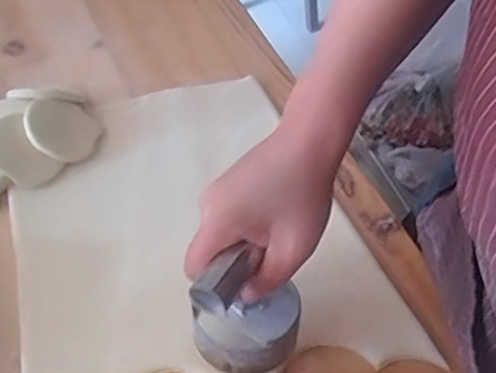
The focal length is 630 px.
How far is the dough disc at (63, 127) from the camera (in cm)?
58.2
